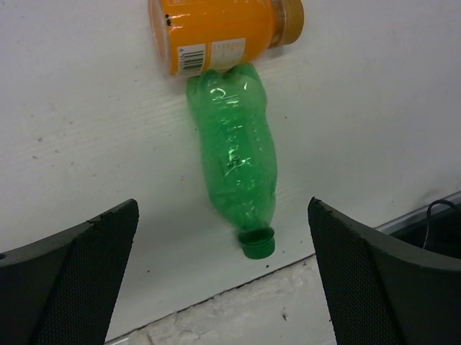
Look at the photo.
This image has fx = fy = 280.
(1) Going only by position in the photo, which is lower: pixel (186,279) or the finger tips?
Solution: pixel (186,279)
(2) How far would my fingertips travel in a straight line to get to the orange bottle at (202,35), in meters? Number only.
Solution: 0.13
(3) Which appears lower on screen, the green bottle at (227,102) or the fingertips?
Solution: the fingertips
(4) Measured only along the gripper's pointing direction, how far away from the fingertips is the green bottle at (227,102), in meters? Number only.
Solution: 0.09
